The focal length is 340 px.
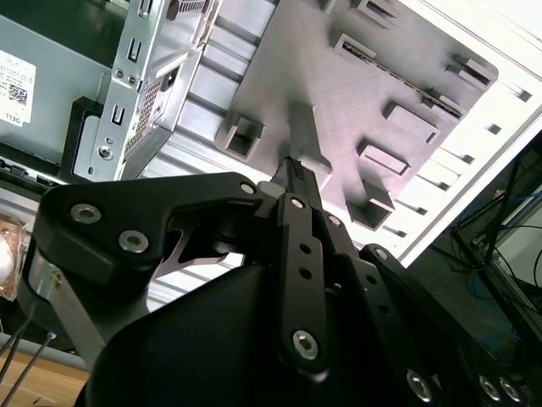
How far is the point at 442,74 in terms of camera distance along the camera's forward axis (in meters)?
0.321

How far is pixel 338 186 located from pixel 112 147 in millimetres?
261

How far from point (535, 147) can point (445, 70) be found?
1.110m

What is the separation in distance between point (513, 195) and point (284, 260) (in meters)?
1.434

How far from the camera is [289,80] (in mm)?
332

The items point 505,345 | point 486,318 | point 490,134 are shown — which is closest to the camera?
point 490,134

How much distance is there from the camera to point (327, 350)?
0.065 m

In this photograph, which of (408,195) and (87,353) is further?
(408,195)

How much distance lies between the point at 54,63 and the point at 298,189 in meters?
0.159

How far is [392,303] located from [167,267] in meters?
0.063

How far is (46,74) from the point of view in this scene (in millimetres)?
189

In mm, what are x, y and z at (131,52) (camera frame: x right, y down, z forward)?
(-70, -76, 169)

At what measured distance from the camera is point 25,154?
0.214 m

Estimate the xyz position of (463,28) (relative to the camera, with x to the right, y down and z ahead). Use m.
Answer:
(0.179, -0.159, 0.306)

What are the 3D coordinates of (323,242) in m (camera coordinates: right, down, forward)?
(0.018, 0.014, 0.115)

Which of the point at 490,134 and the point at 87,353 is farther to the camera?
the point at 490,134

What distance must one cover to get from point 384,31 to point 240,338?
0.318m

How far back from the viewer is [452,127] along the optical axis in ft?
1.142

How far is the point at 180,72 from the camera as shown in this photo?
32.4 centimetres

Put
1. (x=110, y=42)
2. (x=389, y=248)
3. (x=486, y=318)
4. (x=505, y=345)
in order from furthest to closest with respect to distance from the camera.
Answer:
(x=505, y=345) → (x=486, y=318) → (x=389, y=248) → (x=110, y=42)

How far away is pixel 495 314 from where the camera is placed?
164.7cm

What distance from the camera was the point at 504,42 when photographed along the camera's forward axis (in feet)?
1.019
